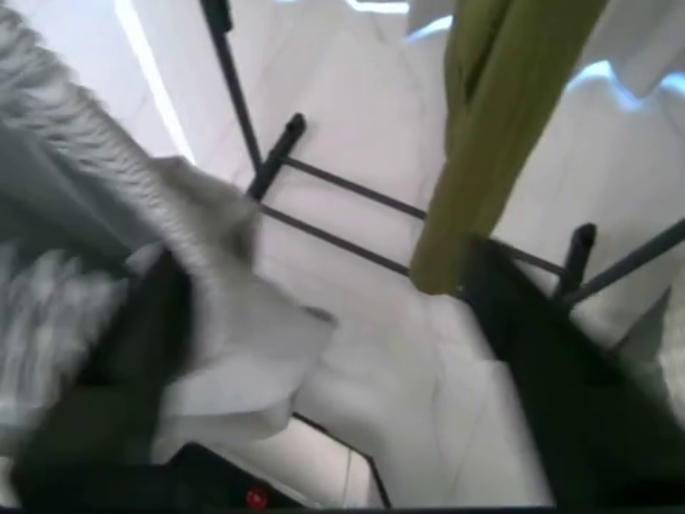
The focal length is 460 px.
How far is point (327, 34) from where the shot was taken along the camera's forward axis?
1317mm

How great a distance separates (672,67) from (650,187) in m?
0.286

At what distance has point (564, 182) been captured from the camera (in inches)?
44.91

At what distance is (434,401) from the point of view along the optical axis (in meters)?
0.953

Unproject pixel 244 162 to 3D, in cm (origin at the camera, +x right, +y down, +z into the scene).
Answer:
(-25.4, -24.3, 116.5)

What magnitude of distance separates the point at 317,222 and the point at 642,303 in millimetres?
713

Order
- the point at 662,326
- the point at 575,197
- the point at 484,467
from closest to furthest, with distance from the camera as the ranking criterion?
1. the point at 662,326
2. the point at 484,467
3. the point at 575,197

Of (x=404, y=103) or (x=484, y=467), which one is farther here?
(x=404, y=103)

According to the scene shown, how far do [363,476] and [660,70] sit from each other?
1129 millimetres

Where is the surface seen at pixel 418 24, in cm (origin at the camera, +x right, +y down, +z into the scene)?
(20.6, -64.2, 130.0)

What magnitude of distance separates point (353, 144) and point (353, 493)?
2.679ft

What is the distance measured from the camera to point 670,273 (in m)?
1.052

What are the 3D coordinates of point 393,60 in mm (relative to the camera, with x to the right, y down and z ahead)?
(133, -537, 1279)

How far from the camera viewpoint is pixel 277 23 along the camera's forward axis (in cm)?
133.2

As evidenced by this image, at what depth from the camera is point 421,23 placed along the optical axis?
4.255ft

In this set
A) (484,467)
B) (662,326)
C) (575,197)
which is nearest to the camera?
(662,326)

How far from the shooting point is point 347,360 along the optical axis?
3.229 ft

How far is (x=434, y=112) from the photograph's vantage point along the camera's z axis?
1217mm

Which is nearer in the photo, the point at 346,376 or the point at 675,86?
the point at 346,376

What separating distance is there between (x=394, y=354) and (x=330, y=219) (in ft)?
1.139

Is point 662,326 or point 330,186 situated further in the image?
point 330,186

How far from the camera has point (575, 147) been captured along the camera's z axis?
1175 mm

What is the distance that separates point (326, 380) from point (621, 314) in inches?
24.79
